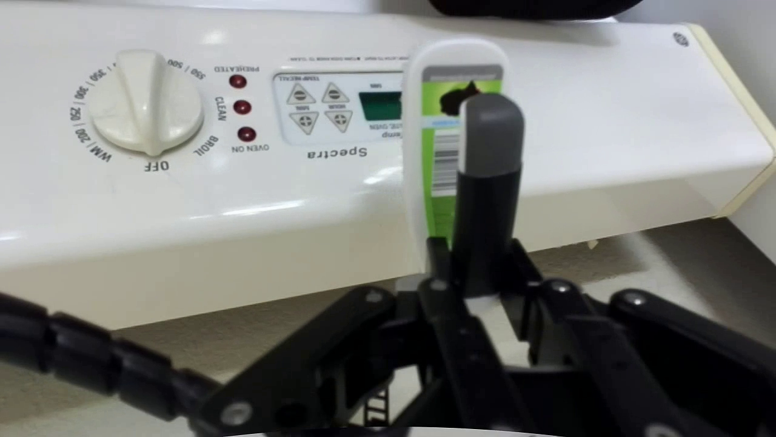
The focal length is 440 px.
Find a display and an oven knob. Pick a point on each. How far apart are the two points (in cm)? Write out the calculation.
Display: pixel (381, 104), depth ≈ 27.3 cm
Oven knob: pixel (143, 104), depth ≈ 20.2 cm
Offset in the image plane ≈ 10.8 cm
Depth offset = 27.3 - 20.2 = 7.1 cm
Total distance = √(offset in the image plane² + depth offset²) = √(10.8² + 7.1²) = 12.9 cm
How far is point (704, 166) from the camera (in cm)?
33.8
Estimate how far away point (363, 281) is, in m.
0.286
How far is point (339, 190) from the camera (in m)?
0.240
